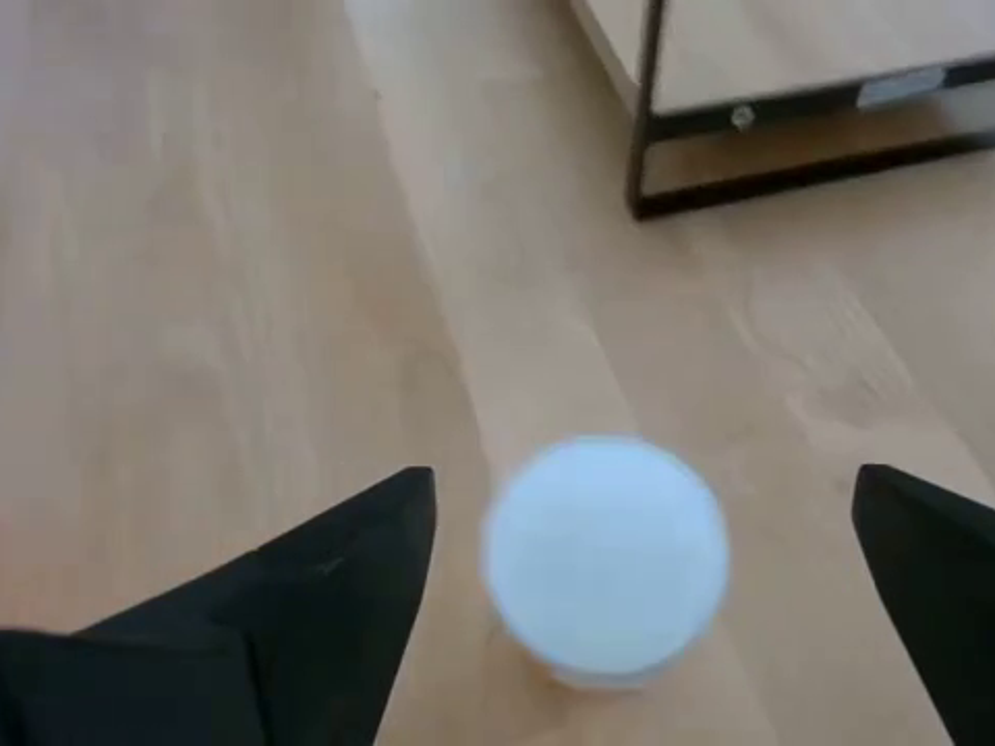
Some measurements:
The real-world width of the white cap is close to 1.7 inches.
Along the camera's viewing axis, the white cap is 4.7 inches out.
